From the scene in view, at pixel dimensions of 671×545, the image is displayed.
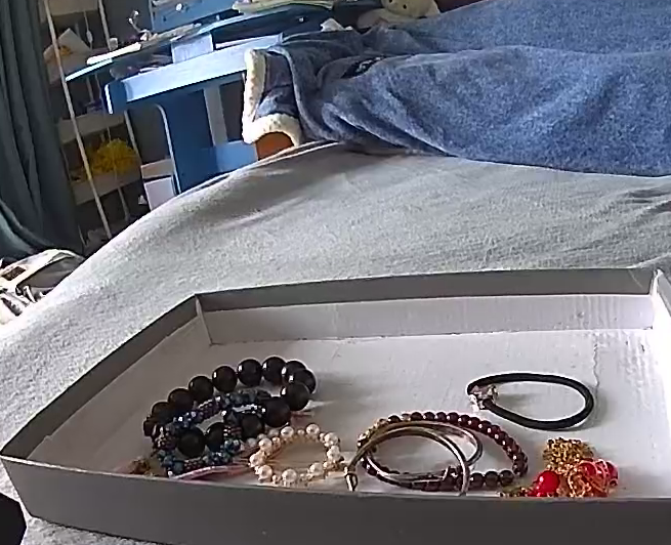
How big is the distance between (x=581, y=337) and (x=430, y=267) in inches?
7.48

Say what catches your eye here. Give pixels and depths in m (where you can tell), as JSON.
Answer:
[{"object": "shallow grey tray", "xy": [369, 538], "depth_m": 0.187}, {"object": "pearl bracelet", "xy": [297, 456]}, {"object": "dark red bead bracelet", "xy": [446, 451]}, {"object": "black hair tie", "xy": [533, 402]}, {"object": "black bead bracelet", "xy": [236, 384]}]

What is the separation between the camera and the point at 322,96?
3.633 ft

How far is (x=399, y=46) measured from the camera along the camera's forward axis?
128.2cm

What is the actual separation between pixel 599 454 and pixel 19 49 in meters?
2.261

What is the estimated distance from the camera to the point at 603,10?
1.041 meters

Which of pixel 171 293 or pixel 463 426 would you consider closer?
pixel 463 426

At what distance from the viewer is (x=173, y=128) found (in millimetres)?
1994

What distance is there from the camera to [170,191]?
207.9 centimetres

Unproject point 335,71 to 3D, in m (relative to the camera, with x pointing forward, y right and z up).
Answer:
(1.155, -0.012, 0.381)

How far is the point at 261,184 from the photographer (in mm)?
874

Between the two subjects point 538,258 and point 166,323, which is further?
point 538,258

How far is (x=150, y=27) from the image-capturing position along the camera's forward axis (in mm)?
2042

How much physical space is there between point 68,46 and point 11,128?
1.243ft

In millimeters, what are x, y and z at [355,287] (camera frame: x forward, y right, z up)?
(375, 12, -9)

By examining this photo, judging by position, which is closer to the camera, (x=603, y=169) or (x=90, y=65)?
(x=603, y=169)

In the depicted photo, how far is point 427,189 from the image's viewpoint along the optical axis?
78.8 cm

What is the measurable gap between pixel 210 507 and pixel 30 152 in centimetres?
211.0
